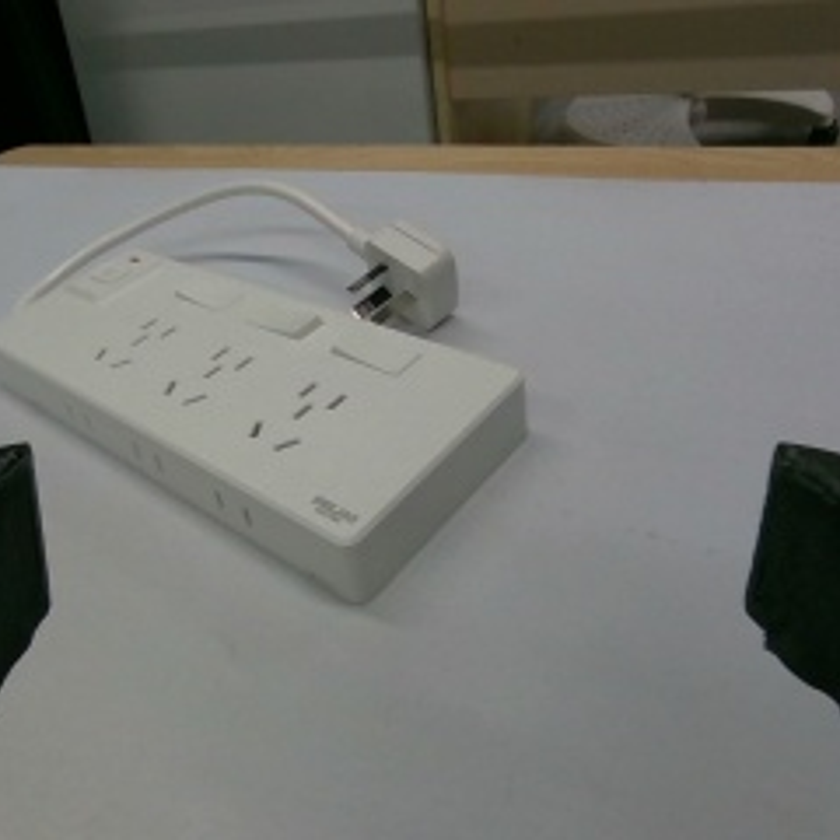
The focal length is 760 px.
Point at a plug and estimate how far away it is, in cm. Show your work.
Position in the image: (407, 278)
Endpoints: (372, 266), (455, 294)
Span in pixels = √((455 - 372)² + (294 - 266)²) = 88 px
True span ≈ 3.4 cm
Depth = focal length · true span / span in pixels = 760 · 3.4 / 88 = 29.4 cm
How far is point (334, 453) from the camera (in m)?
0.221
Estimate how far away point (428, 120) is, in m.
1.509
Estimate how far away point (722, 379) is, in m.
0.252
